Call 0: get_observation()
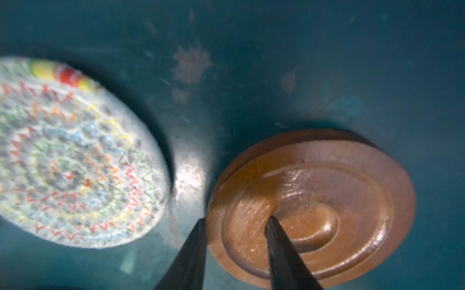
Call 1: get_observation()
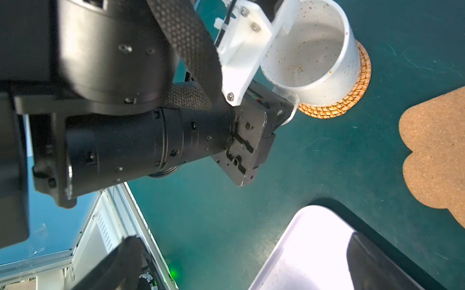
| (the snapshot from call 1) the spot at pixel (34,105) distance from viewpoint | 3.3in |
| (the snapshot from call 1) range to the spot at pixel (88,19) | 3.0in |
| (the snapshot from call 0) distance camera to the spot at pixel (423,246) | 4.2in |
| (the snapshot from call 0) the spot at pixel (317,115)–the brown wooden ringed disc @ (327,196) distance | 1.5in |
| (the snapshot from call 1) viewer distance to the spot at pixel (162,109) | 5.1in |
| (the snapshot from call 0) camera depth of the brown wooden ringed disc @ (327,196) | 3.2in |
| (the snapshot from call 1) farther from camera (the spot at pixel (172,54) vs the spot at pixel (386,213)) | the spot at pixel (386,213) |
